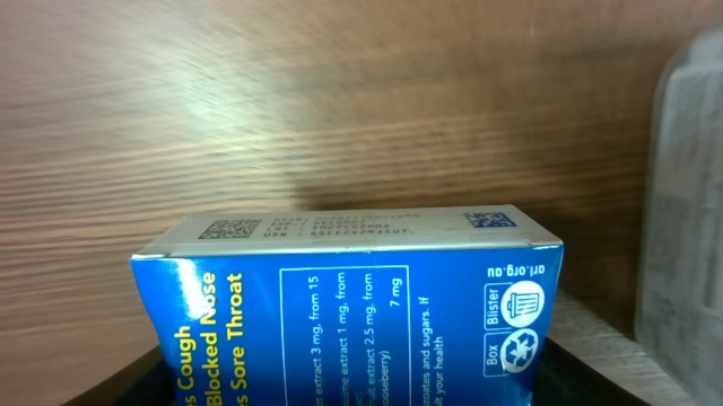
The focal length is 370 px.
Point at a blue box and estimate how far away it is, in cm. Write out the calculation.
Position in the image: (355, 308)
Edges: (145, 305), (551, 305)
Apparent span = 551 − 145 = 406 px
True span ≈ 7.9 cm
Distance from the camera = focal length × true span ÷ apparent span = 370 × 7.9 ÷ 406 = 7.2 cm
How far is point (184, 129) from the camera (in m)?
0.131
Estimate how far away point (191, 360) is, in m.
0.073
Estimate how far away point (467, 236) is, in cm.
7.3
